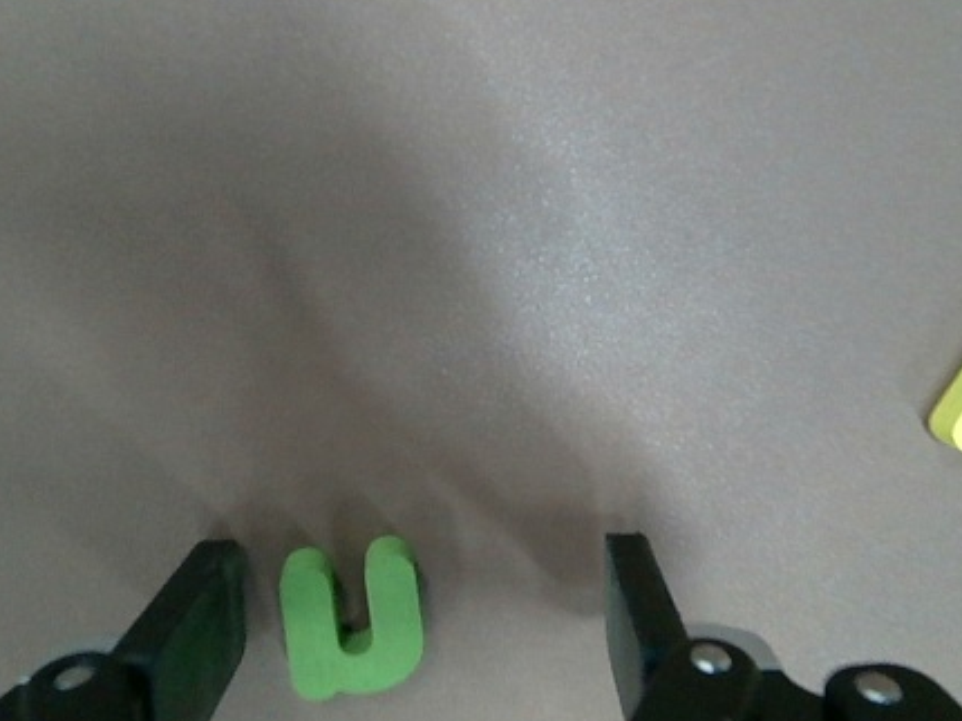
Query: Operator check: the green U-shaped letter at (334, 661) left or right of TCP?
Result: Left.
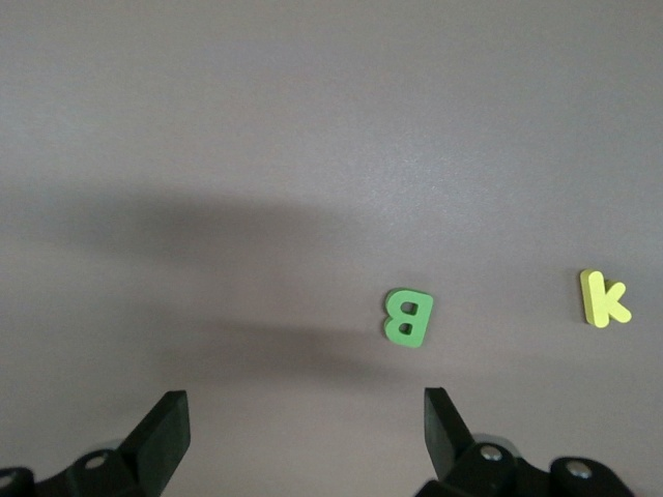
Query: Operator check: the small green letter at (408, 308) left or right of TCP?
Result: Right.
